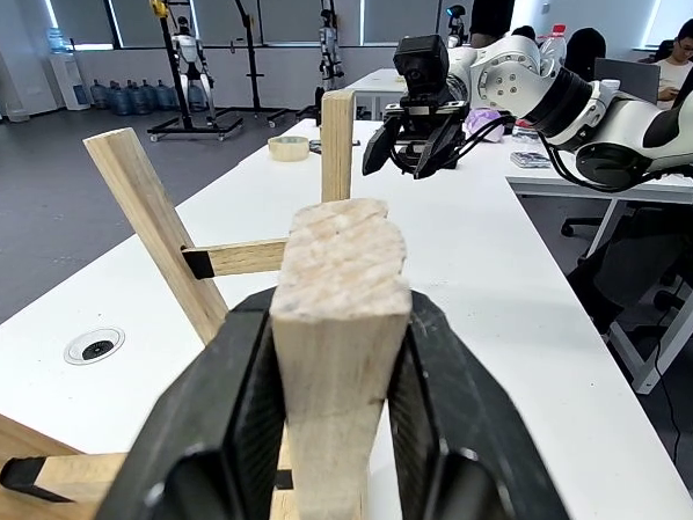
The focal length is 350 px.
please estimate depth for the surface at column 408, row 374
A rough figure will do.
Depth: 7 centimeters.

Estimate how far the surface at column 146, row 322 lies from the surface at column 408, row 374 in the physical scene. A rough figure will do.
roughly 45 centimeters

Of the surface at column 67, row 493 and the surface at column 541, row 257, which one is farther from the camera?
The surface at column 541, row 257.

